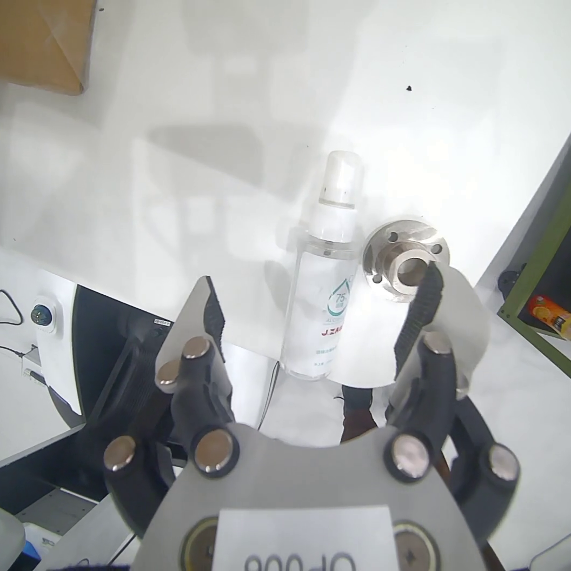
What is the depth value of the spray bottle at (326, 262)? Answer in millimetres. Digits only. 153
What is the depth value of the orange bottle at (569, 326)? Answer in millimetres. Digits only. 594
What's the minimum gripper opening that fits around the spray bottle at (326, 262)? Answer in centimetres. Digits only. 3.7
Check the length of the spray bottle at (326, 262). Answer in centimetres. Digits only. 15.1
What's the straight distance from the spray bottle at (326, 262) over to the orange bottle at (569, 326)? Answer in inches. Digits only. 30.5
